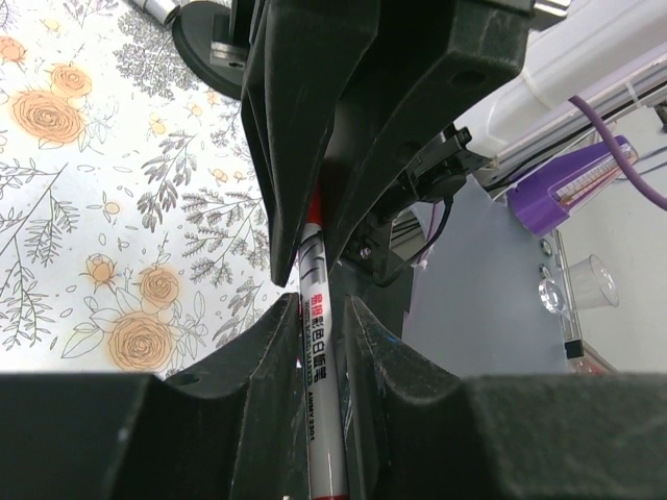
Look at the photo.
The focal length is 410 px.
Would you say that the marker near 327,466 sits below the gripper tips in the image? Yes.
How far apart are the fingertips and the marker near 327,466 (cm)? 5.7 cm.
